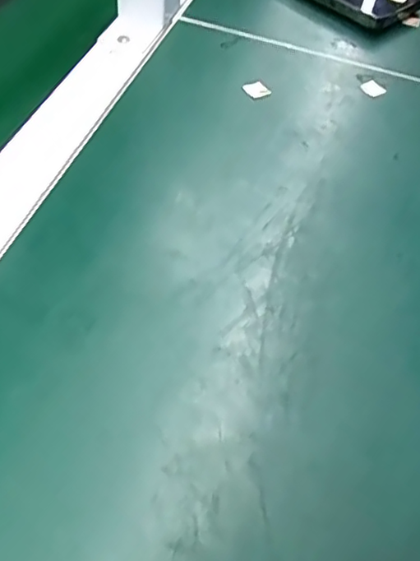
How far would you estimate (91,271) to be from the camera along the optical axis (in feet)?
0.99

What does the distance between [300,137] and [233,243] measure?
108 mm

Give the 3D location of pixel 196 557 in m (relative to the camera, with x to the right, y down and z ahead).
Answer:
(-0.005, 0.108, 0.223)

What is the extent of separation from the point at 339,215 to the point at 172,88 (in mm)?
160

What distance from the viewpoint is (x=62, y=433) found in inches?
9.57

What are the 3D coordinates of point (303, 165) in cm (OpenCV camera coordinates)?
(6.1, -7.4, 37.0)

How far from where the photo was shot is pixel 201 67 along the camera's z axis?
1.432 feet

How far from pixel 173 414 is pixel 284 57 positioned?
31.5 centimetres

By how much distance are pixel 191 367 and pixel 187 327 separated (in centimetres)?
2.3

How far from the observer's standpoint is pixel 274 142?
0.38m

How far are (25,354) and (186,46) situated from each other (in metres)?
0.30

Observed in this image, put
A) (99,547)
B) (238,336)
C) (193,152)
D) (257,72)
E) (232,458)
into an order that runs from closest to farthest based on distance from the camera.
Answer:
(99,547), (232,458), (238,336), (193,152), (257,72)

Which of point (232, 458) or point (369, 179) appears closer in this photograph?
point (232, 458)

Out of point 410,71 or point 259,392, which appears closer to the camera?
point 259,392

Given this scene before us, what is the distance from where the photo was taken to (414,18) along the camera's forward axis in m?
0.51

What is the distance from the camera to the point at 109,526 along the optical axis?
22.5 centimetres

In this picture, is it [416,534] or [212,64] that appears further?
[212,64]

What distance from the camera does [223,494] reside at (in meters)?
0.24

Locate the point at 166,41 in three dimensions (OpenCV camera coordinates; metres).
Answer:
(-0.035, -0.191, 0.453)

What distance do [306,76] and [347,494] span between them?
1.021ft

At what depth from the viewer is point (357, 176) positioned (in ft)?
1.23

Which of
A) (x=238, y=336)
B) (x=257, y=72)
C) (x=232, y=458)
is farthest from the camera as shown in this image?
(x=257, y=72)

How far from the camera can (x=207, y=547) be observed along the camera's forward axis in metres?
0.23
